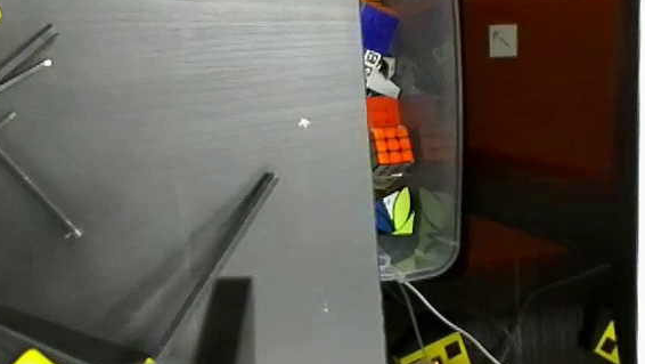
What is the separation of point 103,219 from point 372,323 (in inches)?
7.54

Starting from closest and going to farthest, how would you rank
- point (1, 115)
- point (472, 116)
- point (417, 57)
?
1. point (1, 115)
2. point (417, 57)
3. point (472, 116)

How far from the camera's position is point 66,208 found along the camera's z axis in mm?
499

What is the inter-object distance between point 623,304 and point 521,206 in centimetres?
31.3

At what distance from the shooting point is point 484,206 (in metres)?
1.272

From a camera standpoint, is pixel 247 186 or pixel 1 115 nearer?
pixel 1 115

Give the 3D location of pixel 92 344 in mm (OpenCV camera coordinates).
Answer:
(-139, 98, 501)

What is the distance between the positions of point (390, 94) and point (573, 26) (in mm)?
402

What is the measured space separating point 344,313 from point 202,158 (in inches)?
5.60

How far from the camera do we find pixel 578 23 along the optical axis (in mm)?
1543

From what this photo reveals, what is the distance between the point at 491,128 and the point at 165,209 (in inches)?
43.70

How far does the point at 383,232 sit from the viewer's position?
1416 mm

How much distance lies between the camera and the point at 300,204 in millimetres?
542

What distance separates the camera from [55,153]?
0.493m

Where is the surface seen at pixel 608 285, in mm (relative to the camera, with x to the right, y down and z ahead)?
(532, 193, 1548)

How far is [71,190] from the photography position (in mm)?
498

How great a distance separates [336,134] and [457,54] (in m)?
0.683

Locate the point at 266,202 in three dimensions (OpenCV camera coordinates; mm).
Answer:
(-36, 13, 534)

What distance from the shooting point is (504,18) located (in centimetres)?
151.5

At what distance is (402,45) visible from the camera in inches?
51.52

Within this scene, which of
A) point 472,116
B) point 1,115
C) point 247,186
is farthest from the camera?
point 472,116

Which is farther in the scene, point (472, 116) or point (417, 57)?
point (472, 116)
